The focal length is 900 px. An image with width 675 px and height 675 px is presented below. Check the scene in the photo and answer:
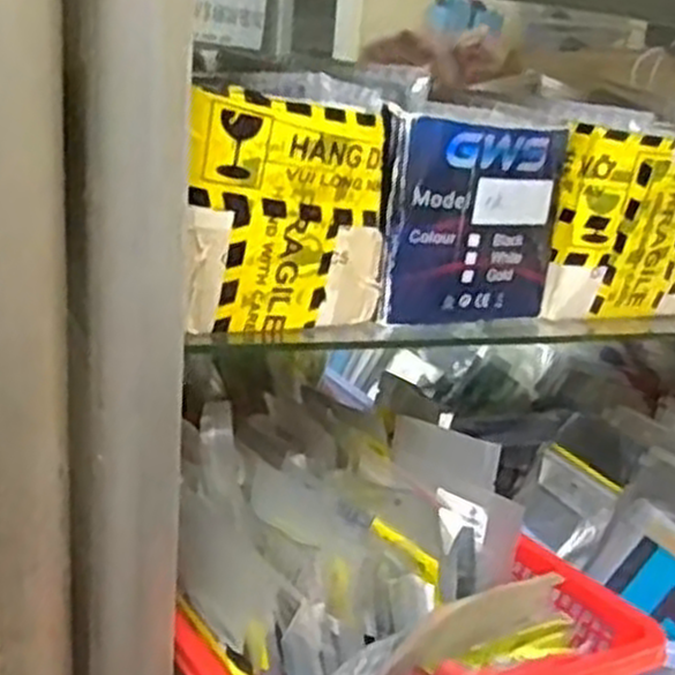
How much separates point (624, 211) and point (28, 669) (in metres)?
0.325

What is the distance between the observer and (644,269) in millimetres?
450

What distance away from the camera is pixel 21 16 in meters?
0.269

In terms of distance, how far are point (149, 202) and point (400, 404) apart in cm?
29.3

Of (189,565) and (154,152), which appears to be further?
(189,565)

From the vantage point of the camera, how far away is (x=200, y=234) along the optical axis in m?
0.348

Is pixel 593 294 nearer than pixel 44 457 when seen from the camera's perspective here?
No

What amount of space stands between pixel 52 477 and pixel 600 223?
272 mm

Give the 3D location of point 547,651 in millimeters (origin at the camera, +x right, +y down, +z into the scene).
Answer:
(89, 133, 373)

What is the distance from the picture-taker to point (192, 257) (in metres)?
0.350

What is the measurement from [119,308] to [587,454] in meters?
0.392

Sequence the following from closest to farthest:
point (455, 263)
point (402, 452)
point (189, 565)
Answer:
point (189, 565)
point (455, 263)
point (402, 452)

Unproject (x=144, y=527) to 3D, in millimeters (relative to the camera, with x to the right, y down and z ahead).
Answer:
(-71, 70, 330)

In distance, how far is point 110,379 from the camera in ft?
1.039

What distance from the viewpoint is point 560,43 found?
2.501 meters

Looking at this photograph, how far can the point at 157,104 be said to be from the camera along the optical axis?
11.27 inches

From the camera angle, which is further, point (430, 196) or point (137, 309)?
point (430, 196)

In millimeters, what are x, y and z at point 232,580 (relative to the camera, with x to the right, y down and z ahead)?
(-43, 99, 363)

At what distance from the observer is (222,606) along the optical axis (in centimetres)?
35.9

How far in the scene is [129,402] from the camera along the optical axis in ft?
1.043

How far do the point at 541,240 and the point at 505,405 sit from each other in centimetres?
33.4

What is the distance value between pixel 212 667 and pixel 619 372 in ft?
1.699

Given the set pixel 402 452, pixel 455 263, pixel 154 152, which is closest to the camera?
pixel 154 152
